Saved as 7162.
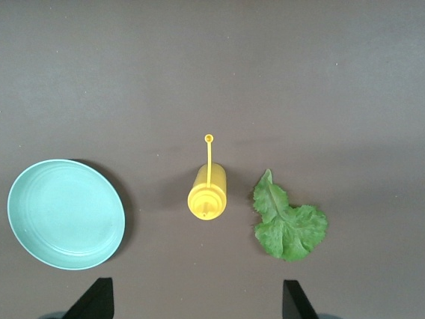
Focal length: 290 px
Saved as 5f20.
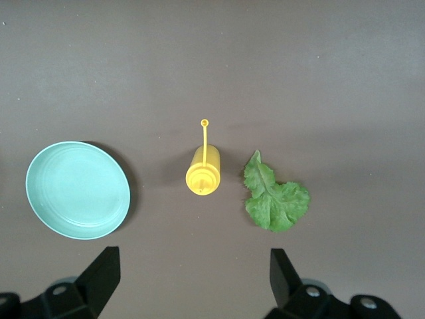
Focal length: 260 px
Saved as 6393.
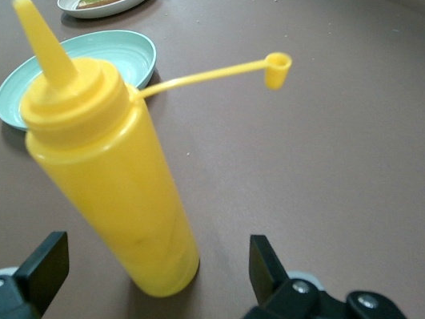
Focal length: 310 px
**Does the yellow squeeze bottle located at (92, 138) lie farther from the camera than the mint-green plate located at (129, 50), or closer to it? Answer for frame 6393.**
closer

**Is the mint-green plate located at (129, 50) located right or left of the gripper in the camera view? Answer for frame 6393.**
left

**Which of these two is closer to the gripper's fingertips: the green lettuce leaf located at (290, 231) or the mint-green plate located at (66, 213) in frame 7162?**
green lettuce leaf

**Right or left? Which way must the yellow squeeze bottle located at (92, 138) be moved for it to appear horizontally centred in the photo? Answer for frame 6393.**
right

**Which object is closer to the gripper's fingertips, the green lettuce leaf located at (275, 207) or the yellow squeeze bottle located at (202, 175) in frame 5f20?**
yellow squeeze bottle

